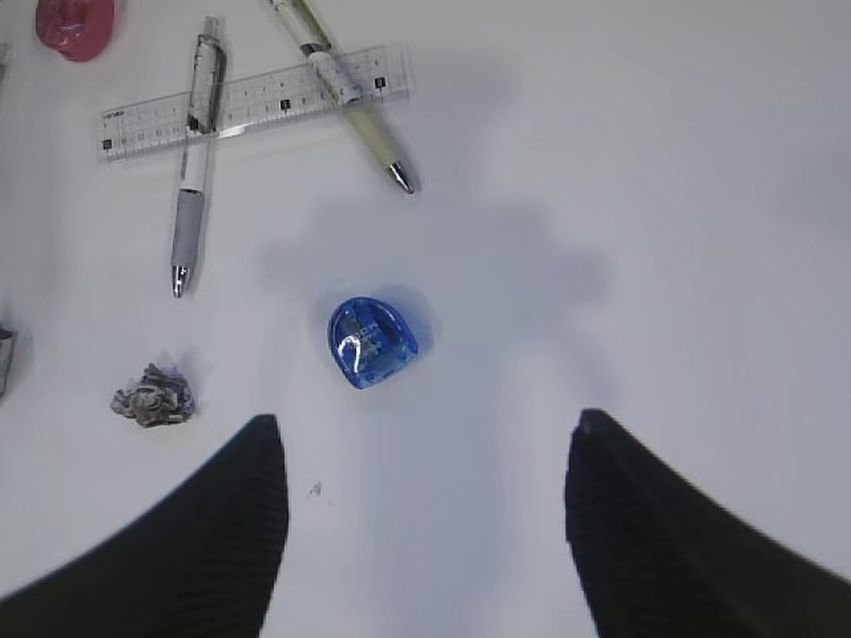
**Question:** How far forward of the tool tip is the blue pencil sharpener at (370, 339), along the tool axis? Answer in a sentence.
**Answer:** Only counting the approach direction, the blue pencil sharpener at (370, 339) is forward of the fingertip plane by 6.6 in.

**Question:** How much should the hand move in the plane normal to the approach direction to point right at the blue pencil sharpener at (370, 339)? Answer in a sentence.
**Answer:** The in-plane displacement from the gripper axis to the blue pencil sharpener at (370, 339) amounts to 0.8 in to the left and 2.8 in down.

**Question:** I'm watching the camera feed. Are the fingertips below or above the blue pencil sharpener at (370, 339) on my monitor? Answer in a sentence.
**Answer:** In the picture, the fingertips are below the blue pencil sharpener at (370, 339).

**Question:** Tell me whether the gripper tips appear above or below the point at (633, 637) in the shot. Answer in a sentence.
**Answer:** In the shot, the gripper tips are above the point at (633, 637).

